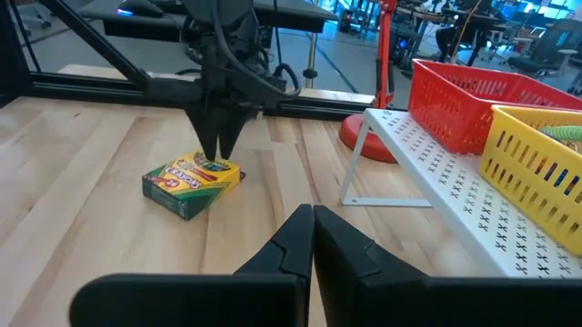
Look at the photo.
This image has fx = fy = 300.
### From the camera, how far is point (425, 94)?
about 301 millimeters

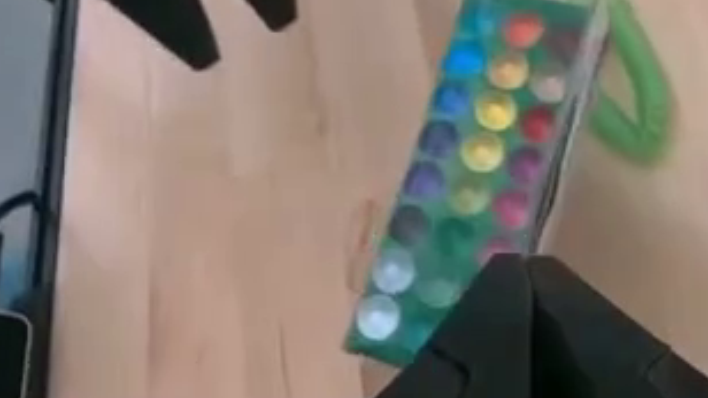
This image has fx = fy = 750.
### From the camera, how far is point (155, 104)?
about 357 millimeters

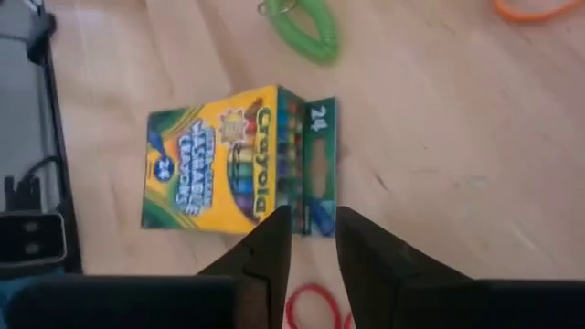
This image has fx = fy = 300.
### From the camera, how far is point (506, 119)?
about 117 millimeters

